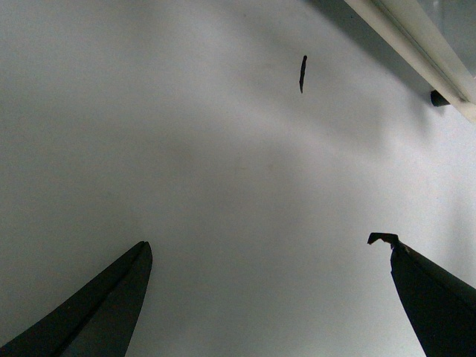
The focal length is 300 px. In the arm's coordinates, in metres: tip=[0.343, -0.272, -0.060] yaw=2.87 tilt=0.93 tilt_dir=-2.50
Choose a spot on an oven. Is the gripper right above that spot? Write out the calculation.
Oven: at (419, 41)
Going straight down, the gripper lands at: (220, 242)
Offset right in the picture ≈ 0.106 m
Offset up in the picture ≈ 0.116 m
Picture right, in the arm's axes = (cos(yaw), sin(yaw)) = (cos(2.87), sin(2.87)) = (-0.963, 0.268)
Picture up, in the arm's axes = (-sin(yaw), cos(yaw)) = (-0.268, -0.963)
Move = offset right * picture right + offset up * picture up = 0.106 * (-0.963, 0.268) + 0.116 * (-0.268, -0.963) = (-0.133, -0.083) m
New position = tip + move = (0.343, -0.272) + (-0.133, -0.083) = (0.210, -0.355) m
Length of the move = sqrt((-0.133)^2 + (-0.083)^2) = 0.157 m
Lined up (within 0.02 m)? 0.157 >= 0.02, so no
